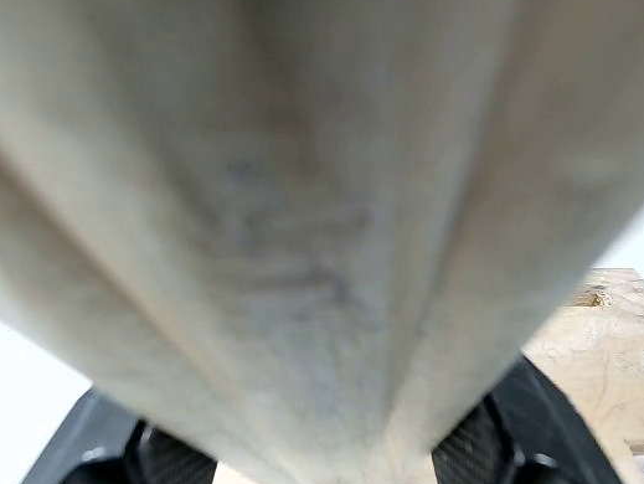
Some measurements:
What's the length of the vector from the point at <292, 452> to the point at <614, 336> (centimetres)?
15.4 centimetres
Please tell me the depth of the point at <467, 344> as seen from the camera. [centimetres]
5.0 centimetres
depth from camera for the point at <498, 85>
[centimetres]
3.4 centimetres
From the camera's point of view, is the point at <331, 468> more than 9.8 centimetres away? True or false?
false
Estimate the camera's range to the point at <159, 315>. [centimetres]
4.7 centimetres
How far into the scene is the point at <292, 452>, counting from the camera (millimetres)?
64 millimetres
